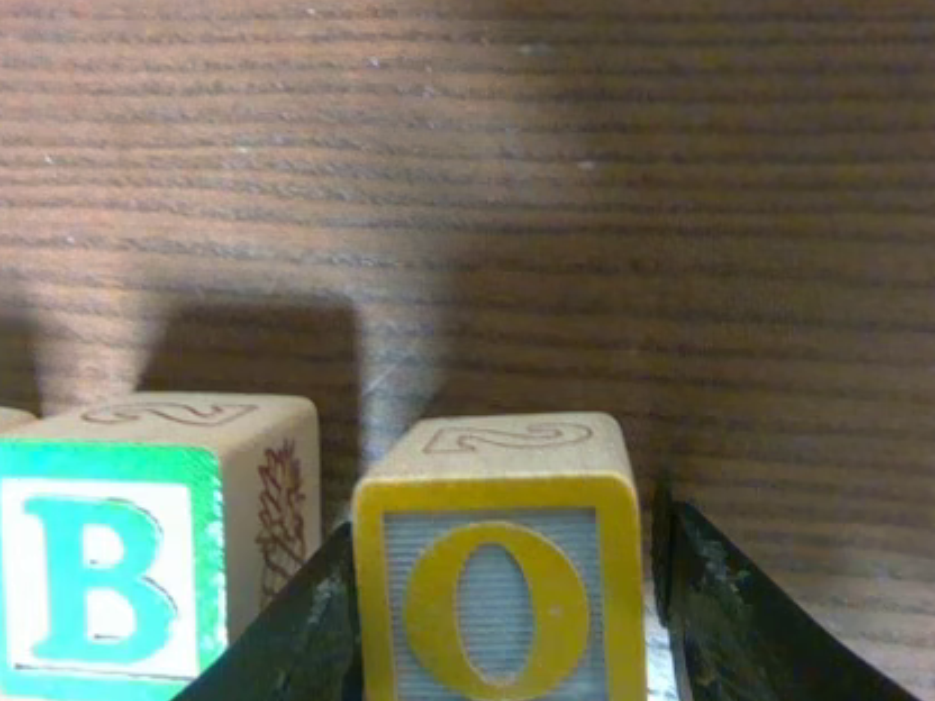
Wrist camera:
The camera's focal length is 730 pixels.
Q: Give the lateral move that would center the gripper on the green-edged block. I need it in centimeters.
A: left by 4.4 cm
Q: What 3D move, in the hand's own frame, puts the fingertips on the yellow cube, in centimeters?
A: left by 0.0 cm; up by 2.0 cm; back by 1.0 cm
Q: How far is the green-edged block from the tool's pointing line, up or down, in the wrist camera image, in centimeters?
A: up by 1.5 cm
